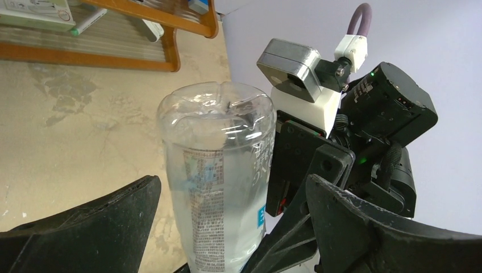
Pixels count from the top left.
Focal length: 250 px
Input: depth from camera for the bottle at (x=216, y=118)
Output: about 4.5 inches
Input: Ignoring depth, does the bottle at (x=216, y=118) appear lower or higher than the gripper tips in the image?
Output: higher
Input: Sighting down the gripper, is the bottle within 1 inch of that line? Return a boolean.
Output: false
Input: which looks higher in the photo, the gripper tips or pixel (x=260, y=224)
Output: the gripper tips
